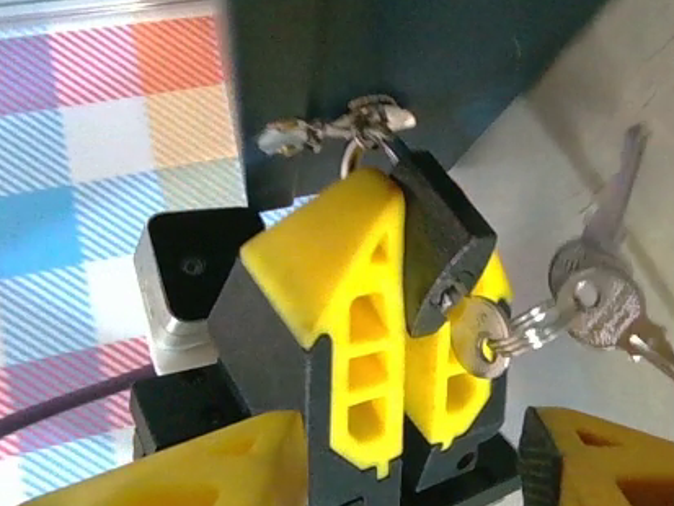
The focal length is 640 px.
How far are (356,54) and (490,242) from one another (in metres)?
0.05

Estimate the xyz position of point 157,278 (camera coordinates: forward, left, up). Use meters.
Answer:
(0.208, 0.055, -0.008)

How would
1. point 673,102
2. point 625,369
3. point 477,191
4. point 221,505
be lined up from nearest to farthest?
point 221,505 < point 673,102 < point 625,369 < point 477,191

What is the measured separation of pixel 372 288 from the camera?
13.4 cm

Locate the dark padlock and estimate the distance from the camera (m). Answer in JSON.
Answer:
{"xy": [447, 237], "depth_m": 0.130}

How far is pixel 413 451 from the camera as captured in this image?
15.8cm

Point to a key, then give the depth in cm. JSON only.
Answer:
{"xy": [475, 338], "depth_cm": 14.4}

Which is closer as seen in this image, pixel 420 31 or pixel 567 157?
pixel 420 31

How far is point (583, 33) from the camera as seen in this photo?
0.437 feet

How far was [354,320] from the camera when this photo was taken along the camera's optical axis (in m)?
0.14

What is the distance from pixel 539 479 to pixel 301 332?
0.06 metres

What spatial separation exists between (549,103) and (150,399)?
12.8cm

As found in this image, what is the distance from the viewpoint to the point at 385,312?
0.455 ft

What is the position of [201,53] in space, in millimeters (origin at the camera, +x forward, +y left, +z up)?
(749, 157, 233)

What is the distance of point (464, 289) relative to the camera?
13.7 cm

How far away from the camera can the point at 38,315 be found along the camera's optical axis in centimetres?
69.6

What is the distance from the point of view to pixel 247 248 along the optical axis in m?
0.15

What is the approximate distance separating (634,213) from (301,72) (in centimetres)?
7.6

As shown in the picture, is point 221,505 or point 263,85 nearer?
point 221,505
